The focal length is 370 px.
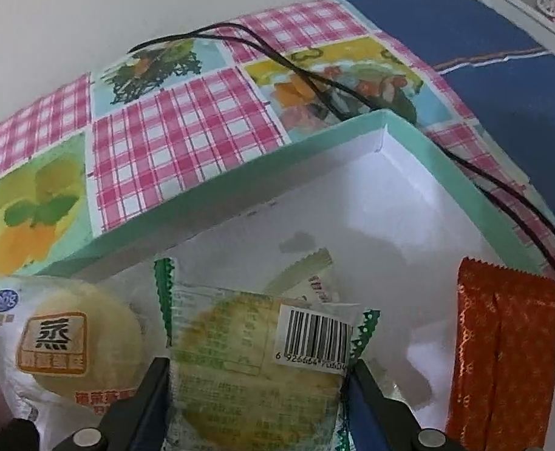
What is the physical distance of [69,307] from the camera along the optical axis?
0.133 m

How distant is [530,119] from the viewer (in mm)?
233

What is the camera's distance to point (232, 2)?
1.089ft

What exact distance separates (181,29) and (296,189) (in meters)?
0.243

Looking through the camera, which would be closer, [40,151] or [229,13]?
[40,151]

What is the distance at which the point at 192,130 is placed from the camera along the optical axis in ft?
0.796

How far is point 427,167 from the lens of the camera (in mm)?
191

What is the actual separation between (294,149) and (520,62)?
0.266 metres

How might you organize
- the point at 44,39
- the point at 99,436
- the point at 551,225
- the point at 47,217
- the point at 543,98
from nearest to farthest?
the point at 99,436 → the point at 551,225 → the point at 47,217 → the point at 543,98 → the point at 44,39

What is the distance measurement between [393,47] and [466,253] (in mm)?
196

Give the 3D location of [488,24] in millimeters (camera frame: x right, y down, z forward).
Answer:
(231, -225, 318)

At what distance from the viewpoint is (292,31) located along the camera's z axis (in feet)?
0.999

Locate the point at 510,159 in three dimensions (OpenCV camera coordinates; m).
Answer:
(0.156, -0.048, 0.213)

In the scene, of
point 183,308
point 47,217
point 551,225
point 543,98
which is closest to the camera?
point 183,308

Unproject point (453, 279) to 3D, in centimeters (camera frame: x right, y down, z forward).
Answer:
(8.9, 2.5, 17.2)

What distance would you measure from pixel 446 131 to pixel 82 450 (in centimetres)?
25.4

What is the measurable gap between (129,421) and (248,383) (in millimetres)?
38

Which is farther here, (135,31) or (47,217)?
(135,31)

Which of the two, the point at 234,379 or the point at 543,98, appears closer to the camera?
the point at 234,379

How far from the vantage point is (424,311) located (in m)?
0.165

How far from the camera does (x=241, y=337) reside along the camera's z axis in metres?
0.107

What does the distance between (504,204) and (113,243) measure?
215mm

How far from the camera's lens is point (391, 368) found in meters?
0.153
